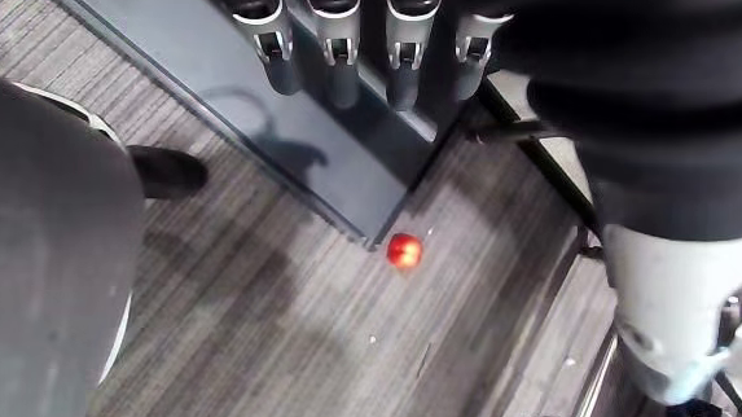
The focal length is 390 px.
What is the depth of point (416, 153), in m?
0.545
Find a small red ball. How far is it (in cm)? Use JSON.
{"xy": [404, 251], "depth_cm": 65.7}
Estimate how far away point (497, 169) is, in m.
0.801
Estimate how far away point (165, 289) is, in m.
0.543
